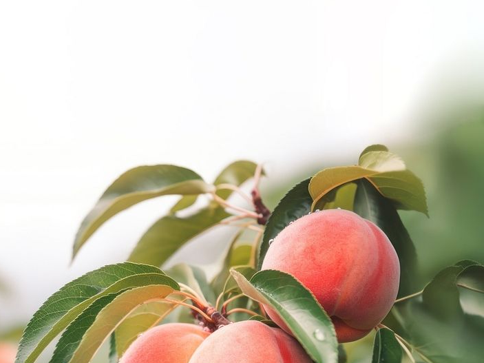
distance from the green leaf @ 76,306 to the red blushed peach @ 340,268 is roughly 13 centimetres
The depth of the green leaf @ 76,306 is 53 centimetres.
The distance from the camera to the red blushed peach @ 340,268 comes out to 51 centimetres.
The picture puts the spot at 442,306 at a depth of 56 centimetres.
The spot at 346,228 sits 52 centimetres from the camera.
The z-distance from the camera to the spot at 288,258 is 52 centimetres.
